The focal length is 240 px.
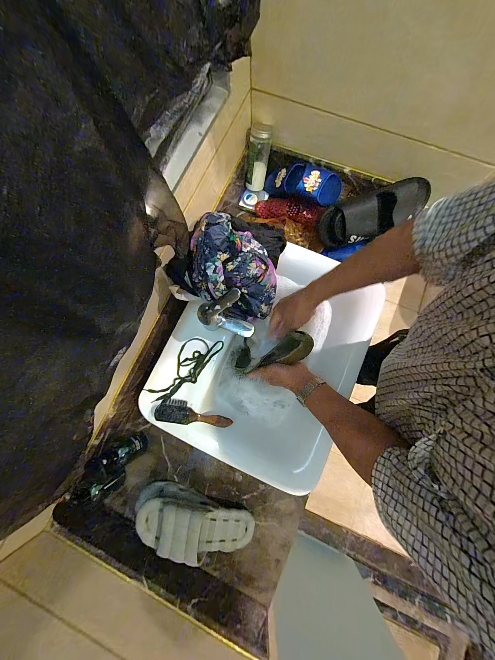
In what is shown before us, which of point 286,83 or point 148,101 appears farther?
point 286,83

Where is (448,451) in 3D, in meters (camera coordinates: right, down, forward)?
(0.206, 0.124, 0.244)

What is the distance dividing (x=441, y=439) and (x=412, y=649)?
71.58 inches

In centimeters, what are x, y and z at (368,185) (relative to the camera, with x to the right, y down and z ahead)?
(34.6, -41.3, 67.9)

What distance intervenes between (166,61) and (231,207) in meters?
0.47

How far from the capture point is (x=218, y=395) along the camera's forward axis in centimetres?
61.7

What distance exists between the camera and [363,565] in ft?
4.24

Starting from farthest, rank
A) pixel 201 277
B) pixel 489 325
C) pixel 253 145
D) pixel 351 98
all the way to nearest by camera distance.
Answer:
pixel 253 145 → pixel 351 98 → pixel 201 277 → pixel 489 325

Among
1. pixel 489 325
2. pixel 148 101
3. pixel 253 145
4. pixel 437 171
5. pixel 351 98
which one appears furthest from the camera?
pixel 253 145

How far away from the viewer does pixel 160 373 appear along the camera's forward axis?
1.911ft

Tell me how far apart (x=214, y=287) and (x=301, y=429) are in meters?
0.41

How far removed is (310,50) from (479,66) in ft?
1.01

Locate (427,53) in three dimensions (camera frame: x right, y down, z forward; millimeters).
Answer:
(326, -503, 433)

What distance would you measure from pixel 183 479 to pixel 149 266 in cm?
56.6

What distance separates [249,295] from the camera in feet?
1.69

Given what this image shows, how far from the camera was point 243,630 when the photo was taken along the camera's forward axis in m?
0.53

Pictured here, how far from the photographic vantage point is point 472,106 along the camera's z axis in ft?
1.55

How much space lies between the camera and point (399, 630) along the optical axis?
1.22 meters

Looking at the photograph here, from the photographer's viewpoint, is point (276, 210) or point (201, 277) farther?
point (276, 210)

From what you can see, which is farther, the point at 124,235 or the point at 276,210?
the point at 276,210

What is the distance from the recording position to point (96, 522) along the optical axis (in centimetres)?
60.3

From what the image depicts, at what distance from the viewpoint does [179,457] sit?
2.159 feet

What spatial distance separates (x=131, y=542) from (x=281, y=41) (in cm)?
119.6
